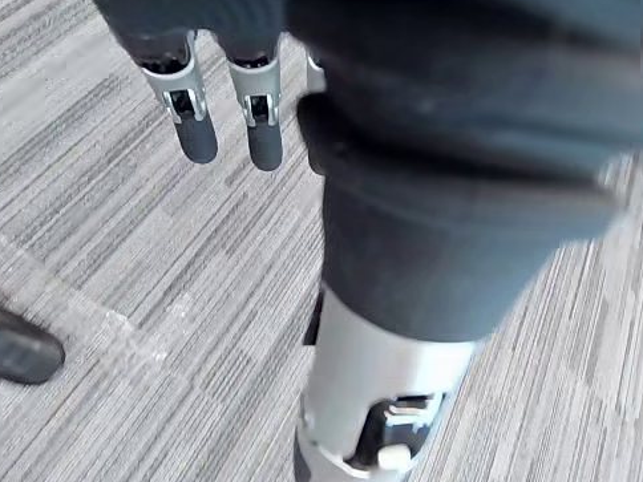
Prompt: In terms of distance from the camera, by what margin does point (485, 466) exceed point (15, 292) in cm? Answer in JSON.
Response: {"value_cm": 24.2}

Prompt: How much is the distance from point (328, 421) to point (41, 481) in cm? Answer in JSON.
Response: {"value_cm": 56.6}

Prompt: How far away from the viewer does point (37, 278) sit in cm? Answer in JSON.
Response: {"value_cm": 51.2}

Prompt: Which of point (290, 170) and point (328, 421) is at the front, depth-wise? Answer in JSON.
Response: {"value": "point (328, 421)"}

Prompt: Taking depth into account, what's the distance between point (37, 278) and point (485, 466) in cm? Answer in JSON.
Response: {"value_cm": 78.7}

